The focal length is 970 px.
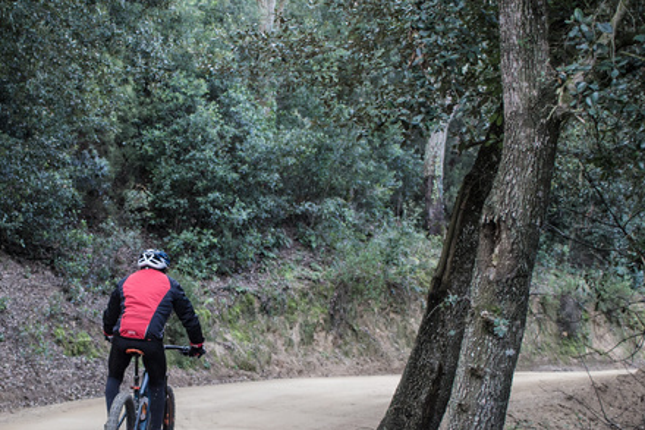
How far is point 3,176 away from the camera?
18.3 meters

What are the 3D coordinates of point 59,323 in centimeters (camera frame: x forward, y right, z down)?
(1961, -547, 224)

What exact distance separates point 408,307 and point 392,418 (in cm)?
1844

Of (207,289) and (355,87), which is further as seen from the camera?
(207,289)

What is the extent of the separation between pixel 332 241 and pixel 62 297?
383 inches

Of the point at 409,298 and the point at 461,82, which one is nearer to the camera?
the point at 461,82

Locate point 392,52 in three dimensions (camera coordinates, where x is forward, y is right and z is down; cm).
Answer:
(1136, 75, -182)

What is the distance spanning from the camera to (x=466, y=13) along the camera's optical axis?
10.3 m

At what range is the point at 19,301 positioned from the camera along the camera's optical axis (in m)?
19.6

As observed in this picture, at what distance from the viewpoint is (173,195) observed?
2540 cm

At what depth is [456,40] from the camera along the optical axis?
1034 cm

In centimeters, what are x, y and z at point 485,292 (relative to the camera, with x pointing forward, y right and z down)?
(736, 119, 58)

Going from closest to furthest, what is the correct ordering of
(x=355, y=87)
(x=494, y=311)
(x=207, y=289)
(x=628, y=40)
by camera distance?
(x=494, y=311), (x=628, y=40), (x=355, y=87), (x=207, y=289)

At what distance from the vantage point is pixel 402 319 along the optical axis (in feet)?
91.9

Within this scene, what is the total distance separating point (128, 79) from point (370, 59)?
40.4ft

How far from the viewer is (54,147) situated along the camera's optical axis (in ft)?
64.1

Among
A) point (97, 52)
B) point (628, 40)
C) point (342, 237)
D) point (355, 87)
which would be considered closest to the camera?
point (628, 40)

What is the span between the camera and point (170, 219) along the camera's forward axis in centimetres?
2571

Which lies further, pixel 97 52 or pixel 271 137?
pixel 271 137

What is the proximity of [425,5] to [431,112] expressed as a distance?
3.65 feet

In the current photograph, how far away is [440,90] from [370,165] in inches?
781

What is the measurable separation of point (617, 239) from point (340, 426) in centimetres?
468

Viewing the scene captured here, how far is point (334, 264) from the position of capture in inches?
1067
